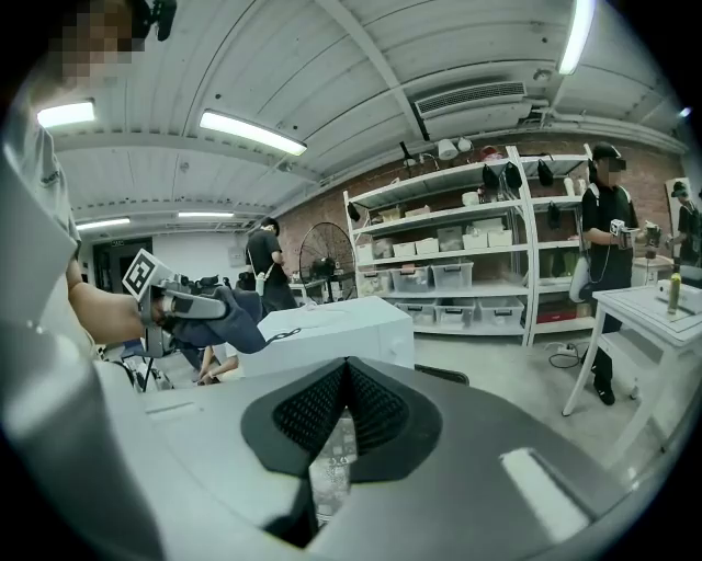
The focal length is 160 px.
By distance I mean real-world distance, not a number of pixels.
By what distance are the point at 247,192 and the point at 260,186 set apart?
362mm

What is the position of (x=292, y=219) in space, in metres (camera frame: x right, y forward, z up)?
(-1.372, 3.752, 1.361)

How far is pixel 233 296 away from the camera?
20.9cm

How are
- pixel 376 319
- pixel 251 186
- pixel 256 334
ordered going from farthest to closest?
pixel 251 186 > pixel 376 319 > pixel 256 334

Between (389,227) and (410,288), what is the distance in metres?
0.778

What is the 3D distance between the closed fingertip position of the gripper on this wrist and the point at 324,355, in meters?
0.304

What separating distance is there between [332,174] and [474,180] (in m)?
2.508

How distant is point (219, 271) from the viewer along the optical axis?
14.074 feet

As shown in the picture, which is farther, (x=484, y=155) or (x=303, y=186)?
(x=303, y=186)

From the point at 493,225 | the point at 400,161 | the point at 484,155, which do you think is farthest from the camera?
the point at 400,161

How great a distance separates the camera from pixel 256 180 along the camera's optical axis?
2681 mm

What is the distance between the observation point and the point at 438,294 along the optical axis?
5.455ft

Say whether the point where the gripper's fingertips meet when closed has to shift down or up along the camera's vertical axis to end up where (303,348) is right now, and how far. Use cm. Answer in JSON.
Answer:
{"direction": "down", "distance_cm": 11.8}

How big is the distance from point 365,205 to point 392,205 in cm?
40.4

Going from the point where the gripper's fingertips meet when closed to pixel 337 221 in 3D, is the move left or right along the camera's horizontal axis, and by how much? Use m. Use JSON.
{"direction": "left", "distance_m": 0.220}

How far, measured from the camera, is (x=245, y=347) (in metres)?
0.192

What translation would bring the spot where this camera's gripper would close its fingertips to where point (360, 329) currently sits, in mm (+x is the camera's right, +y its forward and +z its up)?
(33, 274, -73)

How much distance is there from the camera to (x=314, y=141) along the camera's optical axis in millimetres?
2010

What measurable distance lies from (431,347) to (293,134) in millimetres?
3198

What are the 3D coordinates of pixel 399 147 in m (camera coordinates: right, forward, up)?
(0.752, 2.044, 1.923)

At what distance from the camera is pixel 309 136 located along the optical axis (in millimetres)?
1839

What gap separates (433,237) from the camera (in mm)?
2124

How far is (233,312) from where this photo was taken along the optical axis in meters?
0.188

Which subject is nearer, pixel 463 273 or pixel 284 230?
pixel 463 273

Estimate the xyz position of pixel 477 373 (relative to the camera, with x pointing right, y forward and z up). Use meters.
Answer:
(1.123, 1.108, -0.851)

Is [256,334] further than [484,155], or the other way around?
[484,155]

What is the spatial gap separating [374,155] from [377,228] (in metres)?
1.621
